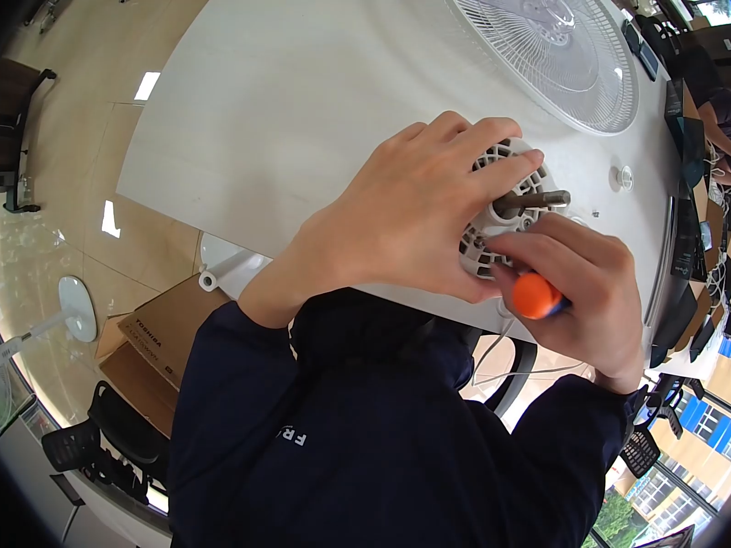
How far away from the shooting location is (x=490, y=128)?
15.3 centimetres

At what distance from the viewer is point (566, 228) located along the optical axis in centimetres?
12.8

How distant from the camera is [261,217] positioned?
30.5 centimetres

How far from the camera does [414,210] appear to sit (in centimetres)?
15.7

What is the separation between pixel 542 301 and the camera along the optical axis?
0.132m

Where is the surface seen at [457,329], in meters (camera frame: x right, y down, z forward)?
(0.189, 0.117, 0.555)

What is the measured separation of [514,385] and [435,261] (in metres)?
0.546

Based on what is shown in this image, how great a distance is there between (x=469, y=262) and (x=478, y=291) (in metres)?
0.023

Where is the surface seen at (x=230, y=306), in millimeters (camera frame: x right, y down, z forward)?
(-174, 45, 332)

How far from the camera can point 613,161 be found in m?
0.348

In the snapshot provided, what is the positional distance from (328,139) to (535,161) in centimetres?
21.8

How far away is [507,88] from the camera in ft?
0.969

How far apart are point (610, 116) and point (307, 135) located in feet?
1.631

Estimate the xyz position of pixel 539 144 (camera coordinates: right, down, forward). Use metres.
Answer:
(0.254, -0.188, 0.322)

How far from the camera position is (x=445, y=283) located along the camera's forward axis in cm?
17.9

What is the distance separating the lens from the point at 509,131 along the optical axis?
15.9 centimetres
